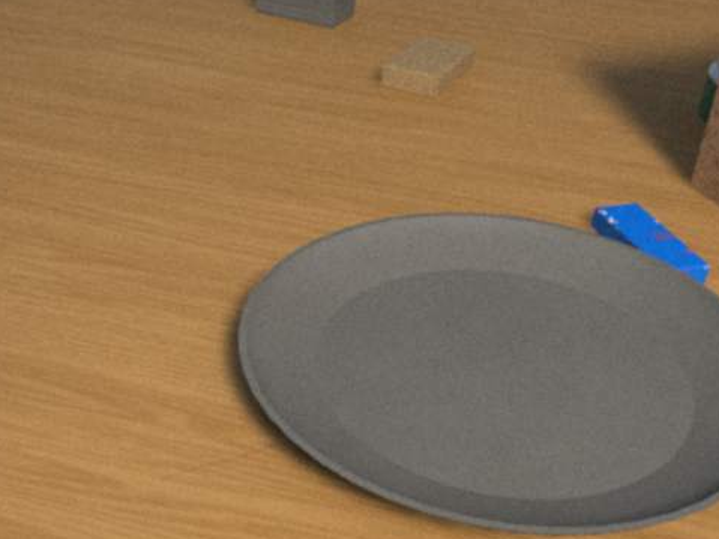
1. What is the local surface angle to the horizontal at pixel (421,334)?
0°
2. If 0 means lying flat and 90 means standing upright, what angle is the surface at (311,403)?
20°
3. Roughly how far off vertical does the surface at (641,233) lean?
90°
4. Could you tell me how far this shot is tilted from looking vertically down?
59°
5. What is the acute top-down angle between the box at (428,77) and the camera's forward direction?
22°
